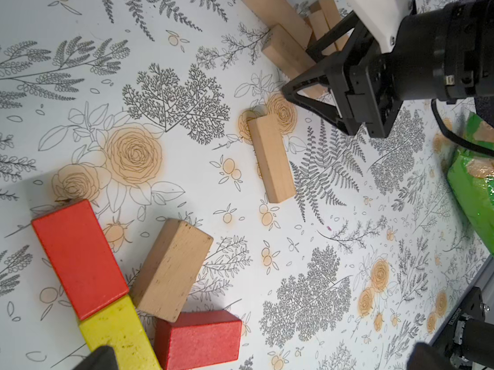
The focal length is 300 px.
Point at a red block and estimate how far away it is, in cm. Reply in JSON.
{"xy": [77, 249], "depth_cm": 16.9}
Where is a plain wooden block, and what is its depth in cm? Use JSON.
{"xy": [171, 265], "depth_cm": 20.0}
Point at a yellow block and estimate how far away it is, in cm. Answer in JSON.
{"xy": [112, 326], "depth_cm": 17.8}
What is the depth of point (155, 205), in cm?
22.3
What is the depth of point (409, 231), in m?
0.429
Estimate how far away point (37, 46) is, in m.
0.184
